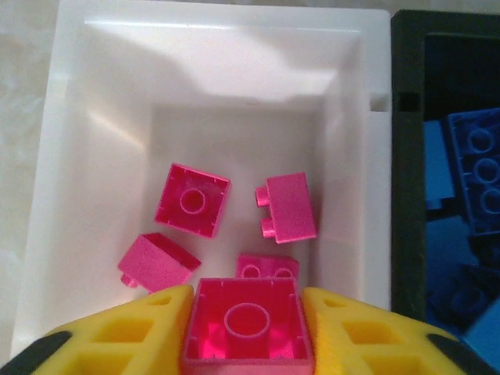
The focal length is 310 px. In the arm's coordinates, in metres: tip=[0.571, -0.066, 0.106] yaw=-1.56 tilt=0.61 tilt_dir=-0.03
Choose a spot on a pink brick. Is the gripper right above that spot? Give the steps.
Pink brick: at (155, 263)
Going straight down, the gripper lands at: (247, 302)
Gap right in the image ~ -0.042 m
Gap up in the image ~ 0.006 m
Image right, in the arm's axes = (cos(yaw), sin(yaw)) = (cos(-1.56), sin(-1.56)) = (0.011, -1.000)
Image up, in the arm's axes = (-sin(yaw), cos(yaw)) = (1.000, 0.011)
Move = gap right * image right + gap up * image up = -0.042 * (0.011, -1.000) + 0.006 * (1.000, 0.011) = (0.006, 0.042) m
New position = tip + move = (0.571, -0.066) + (0.006, 0.042) = (0.577, -0.024) m
Length of the move = sqrt(0.006**2 + 0.042**2) = 0.042 m
Lined up (within 0.02 m)? 0.042 >= 0.02, so no
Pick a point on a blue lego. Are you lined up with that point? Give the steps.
Blue lego: at (474, 130)
Going straight down, the gripper lands at: (247, 302)
Gap right in the image ~ 0.119 m
Gap up in the image ~ 0.074 m
Image right, in the arm's axes = (cos(yaw), sin(yaw)) = (cos(-1.56), sin(-1.56)) = (0.011, -1.000)
Image up, in the arm's axes = (-sin(yaw), cos(yaw)) = (1.000, 0.011)
Move = gap right * image right + gap up * image up = 0.119 * (0.011, -1.000) + 0.074 * (1.000, 0.011) = (0.075, -0.118) m
New position = tip + move = (0.571, -0.066) + (0.075, -0.118) = (0.646, -0.184) m
Length of the move = sqrt(0.075**2 + (-0.118)**2) = 0.140 m
Lined up (within 0.02 m)? 0.140 >= 0.02, so no
